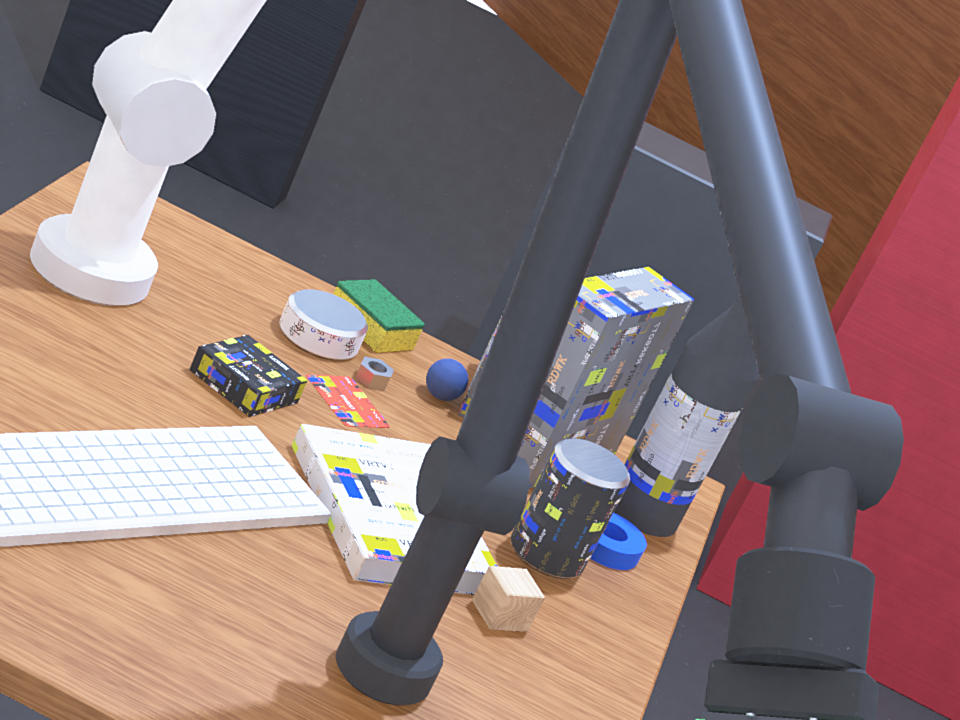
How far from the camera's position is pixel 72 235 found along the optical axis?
2038mm

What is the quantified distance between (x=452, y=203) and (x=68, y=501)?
3.45 meters

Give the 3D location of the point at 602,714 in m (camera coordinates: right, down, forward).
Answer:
(0.102, 0.295, 1.778)

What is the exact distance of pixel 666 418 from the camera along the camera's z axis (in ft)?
6.70

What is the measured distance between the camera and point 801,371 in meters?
1.18

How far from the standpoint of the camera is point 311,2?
4.47 m

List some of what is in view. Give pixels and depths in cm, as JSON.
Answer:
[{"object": "book", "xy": [372, 500], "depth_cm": 187.6}, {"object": "ball", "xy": [447, 379], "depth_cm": 212.6}]

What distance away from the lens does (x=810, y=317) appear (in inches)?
47.69

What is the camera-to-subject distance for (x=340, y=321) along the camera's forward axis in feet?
6.99

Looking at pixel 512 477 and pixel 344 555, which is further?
pixel 344 555

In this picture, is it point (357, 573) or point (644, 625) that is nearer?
point (357, 573)

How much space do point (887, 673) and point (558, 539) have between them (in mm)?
2143

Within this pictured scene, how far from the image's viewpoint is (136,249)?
2.06 m

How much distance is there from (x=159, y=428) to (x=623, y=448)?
1.809 ft

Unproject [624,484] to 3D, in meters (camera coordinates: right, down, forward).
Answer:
(0.129, 0.111, 1.910)

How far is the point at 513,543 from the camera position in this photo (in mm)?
1947

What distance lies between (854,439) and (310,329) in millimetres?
1031

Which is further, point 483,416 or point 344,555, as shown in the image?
point 344,555
